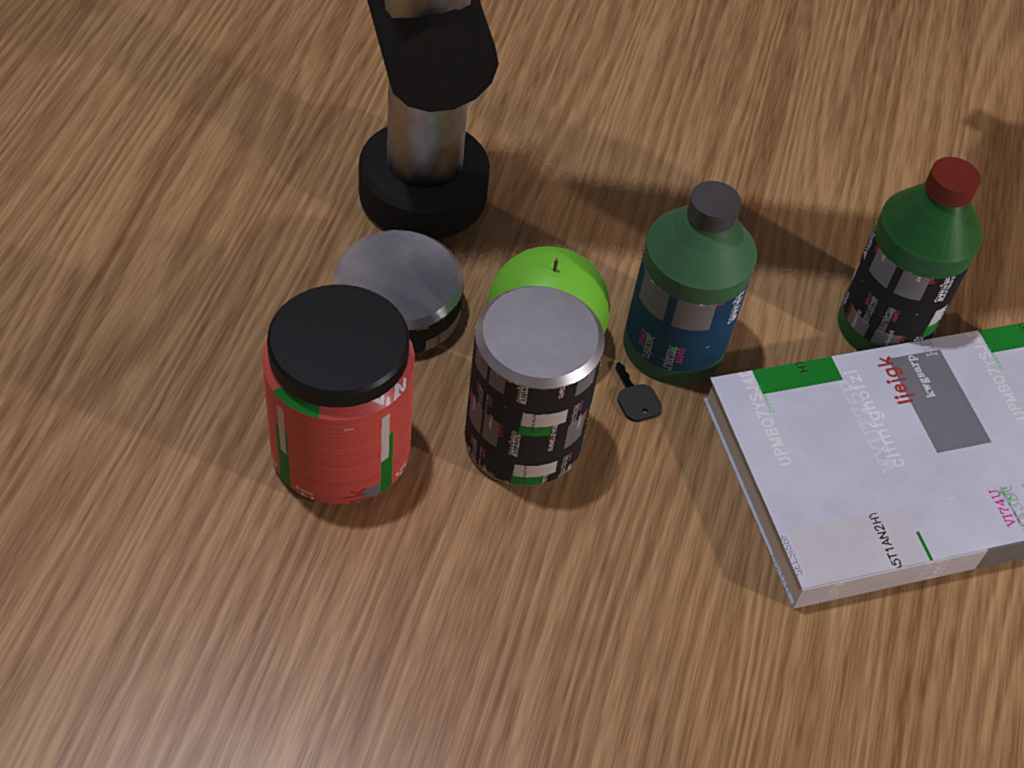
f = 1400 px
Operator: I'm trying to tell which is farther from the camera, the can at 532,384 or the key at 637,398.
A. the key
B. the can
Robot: A
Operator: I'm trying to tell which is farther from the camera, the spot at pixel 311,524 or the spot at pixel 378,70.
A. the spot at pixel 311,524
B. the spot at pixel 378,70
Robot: B
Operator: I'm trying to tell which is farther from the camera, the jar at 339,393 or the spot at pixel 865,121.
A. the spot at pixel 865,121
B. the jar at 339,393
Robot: A
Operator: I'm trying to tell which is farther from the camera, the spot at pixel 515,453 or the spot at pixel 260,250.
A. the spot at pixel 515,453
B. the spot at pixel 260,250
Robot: B
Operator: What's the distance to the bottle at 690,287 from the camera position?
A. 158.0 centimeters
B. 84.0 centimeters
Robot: B
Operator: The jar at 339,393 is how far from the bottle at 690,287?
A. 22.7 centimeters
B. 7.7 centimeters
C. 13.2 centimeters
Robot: A
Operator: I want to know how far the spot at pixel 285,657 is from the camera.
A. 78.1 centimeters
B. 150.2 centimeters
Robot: A
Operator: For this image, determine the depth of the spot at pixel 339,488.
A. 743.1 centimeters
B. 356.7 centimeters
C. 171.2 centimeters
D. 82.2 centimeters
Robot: D
